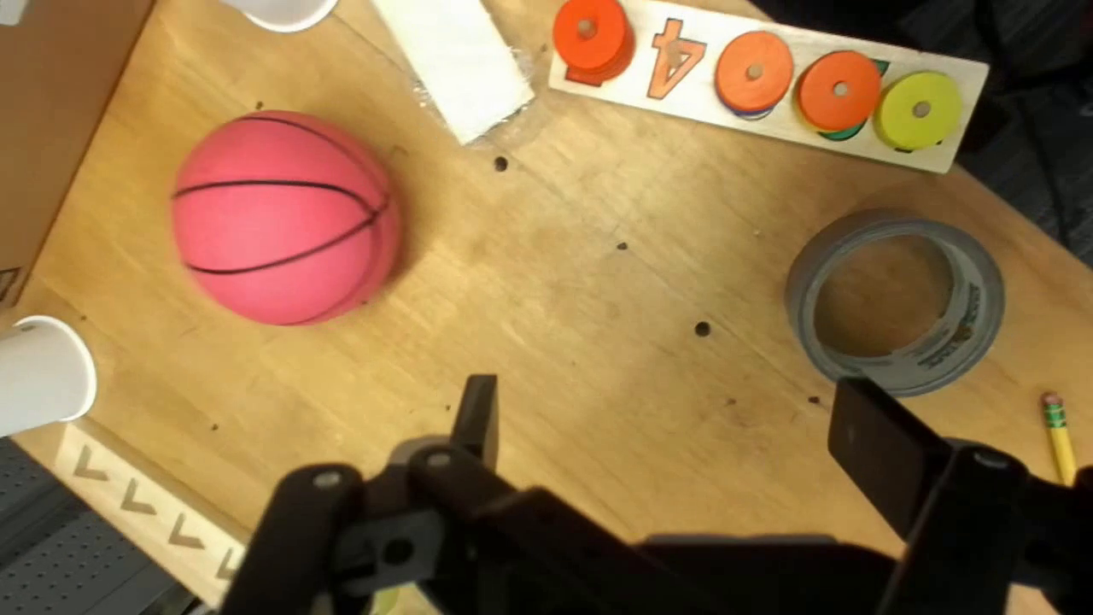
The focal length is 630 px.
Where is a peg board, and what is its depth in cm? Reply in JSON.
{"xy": [780, 122], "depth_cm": 33.0}
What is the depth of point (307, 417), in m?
0.46
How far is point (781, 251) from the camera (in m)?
0.36
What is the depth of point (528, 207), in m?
0.39
